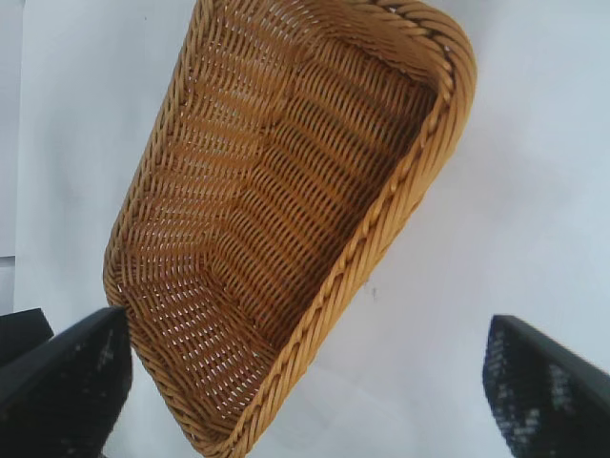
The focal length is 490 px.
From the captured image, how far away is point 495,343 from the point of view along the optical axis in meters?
0.116

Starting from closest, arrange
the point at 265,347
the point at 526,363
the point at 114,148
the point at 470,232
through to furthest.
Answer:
the point at 526,363 → the point at 470,232 → the point at 265,347 → the point at 114,148

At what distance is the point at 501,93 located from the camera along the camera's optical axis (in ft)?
0.864

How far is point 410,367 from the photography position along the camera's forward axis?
30.0 centimetres

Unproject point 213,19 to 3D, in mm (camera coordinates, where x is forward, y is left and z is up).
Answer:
(300, 59, 127)

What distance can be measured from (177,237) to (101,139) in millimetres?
212

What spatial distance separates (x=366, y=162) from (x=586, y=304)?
0.146 meters

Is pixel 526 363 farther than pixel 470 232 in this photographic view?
No

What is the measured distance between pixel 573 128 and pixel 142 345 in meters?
0.292

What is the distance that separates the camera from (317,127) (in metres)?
0.336

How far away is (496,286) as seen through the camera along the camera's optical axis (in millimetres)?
268

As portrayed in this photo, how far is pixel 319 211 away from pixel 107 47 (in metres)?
0.328

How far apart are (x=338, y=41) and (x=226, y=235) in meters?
0.172

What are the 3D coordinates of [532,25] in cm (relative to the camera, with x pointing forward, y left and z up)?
(25.5, -11.6, 10.4)

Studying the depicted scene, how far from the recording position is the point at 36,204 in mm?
623

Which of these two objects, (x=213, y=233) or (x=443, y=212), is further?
(x=213, y=233)

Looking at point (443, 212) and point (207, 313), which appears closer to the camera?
point (443, 212)

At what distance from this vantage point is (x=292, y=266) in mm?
354

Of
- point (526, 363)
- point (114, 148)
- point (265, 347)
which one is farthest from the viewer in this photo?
point (114, 148)

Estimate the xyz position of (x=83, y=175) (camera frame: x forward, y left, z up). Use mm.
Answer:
(549, 255, 56)

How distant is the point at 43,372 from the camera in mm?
86

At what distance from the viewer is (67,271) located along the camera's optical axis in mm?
582

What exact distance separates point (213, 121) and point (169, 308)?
5.63 inches
